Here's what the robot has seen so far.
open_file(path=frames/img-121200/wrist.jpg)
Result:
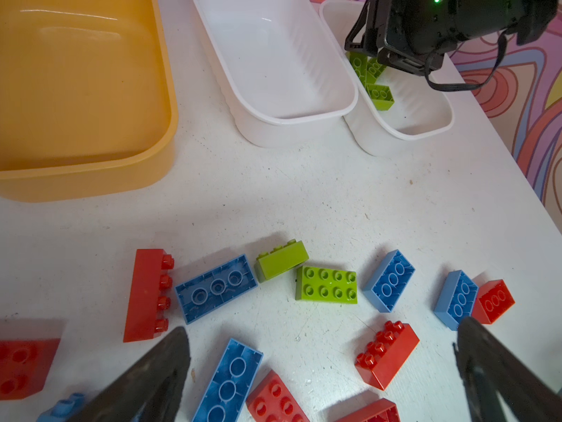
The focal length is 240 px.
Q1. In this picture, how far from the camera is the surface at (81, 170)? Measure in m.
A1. 0.183

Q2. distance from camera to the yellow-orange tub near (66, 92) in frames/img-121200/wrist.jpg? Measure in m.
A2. 0.267

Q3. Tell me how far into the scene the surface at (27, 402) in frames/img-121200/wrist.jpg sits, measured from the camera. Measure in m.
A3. 0.185

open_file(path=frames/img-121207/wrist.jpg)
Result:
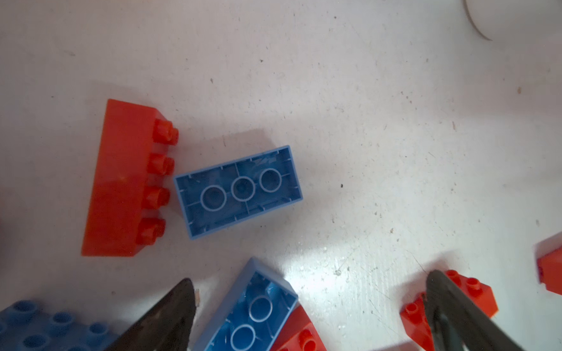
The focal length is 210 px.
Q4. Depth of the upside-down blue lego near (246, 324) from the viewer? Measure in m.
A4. 0.120

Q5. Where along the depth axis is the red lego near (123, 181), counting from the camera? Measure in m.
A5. 0.099

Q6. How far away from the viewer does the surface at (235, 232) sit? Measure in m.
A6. 0.141

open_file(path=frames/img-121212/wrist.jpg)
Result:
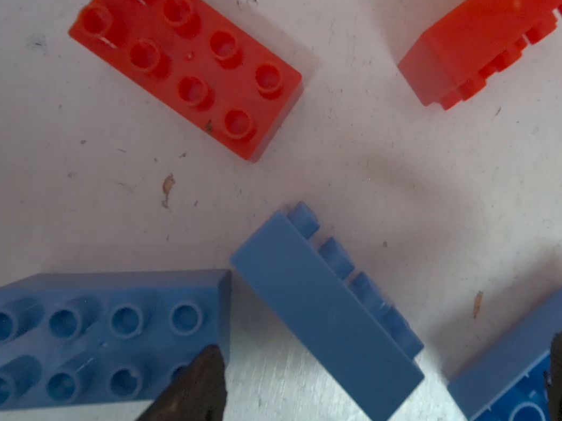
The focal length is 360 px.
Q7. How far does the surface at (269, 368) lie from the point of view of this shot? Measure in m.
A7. 0.141

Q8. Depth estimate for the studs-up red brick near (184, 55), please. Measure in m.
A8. 0.117

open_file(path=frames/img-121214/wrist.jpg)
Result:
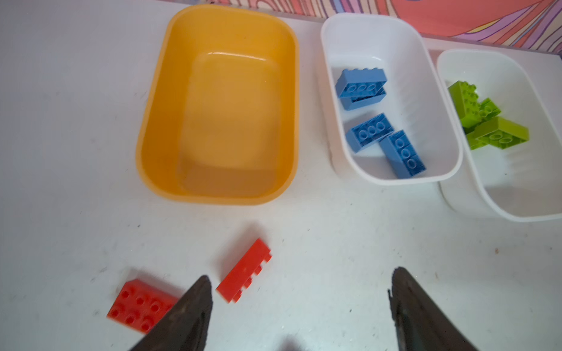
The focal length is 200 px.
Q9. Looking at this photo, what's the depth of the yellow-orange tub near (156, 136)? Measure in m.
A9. 0.227

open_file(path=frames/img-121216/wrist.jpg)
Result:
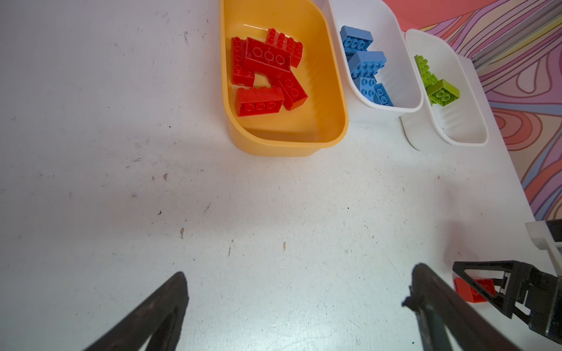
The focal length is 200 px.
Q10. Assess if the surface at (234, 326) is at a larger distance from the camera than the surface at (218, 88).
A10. no

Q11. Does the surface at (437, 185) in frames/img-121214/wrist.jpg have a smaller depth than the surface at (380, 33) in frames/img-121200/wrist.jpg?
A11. no

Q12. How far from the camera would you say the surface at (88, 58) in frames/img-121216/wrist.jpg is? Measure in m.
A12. 0.238

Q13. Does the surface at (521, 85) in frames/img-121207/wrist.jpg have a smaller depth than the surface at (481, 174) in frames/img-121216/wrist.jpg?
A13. yes

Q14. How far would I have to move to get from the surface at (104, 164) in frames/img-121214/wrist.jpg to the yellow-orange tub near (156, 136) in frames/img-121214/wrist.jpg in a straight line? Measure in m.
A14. 0.094

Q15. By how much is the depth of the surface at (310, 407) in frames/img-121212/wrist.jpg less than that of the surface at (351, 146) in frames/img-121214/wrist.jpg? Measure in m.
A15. 0.159

